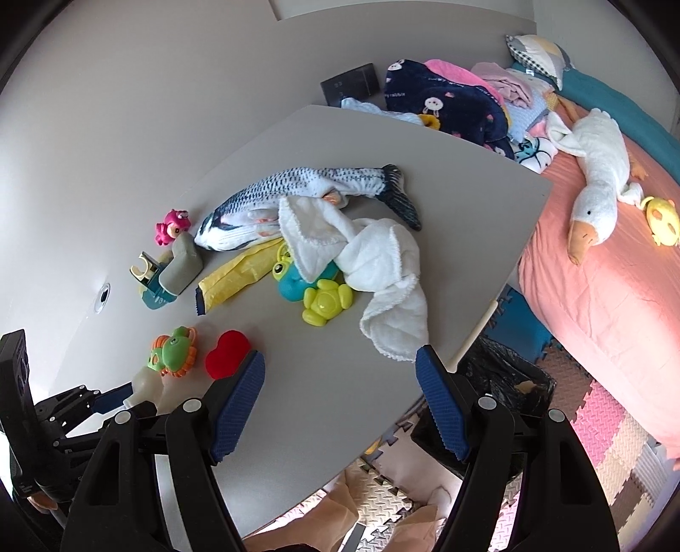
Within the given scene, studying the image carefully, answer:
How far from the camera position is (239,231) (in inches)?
9.43

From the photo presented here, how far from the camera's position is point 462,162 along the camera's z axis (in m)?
0.270

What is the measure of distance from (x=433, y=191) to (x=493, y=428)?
0.250m

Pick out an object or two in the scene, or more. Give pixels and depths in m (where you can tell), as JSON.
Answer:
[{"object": "pink bed", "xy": [604, 289]}, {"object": "white plush goose", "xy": [599, 166]}, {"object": "black bag", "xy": [506, 382], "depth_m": 0.702}, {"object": "foam floor mats", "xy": [604, 425]}]

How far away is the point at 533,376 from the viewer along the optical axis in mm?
577

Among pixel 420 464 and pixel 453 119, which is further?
pixel 420 464

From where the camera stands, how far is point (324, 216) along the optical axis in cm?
18.7

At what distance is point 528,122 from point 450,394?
864 mm

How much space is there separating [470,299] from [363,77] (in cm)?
60.1

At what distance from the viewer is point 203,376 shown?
0.715 ft

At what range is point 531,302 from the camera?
27.73 inches

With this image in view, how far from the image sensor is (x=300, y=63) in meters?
0.388

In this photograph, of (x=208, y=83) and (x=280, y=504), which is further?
(x=208, y=83)

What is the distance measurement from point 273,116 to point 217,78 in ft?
0.495

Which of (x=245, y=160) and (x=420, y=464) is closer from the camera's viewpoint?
(x=245, y=160)

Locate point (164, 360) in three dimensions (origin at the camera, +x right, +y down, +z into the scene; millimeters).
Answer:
(-173, 74, 208)

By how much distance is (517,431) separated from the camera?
63mm

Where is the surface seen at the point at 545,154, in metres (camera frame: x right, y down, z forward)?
(0.620, -0.397, 0.526)
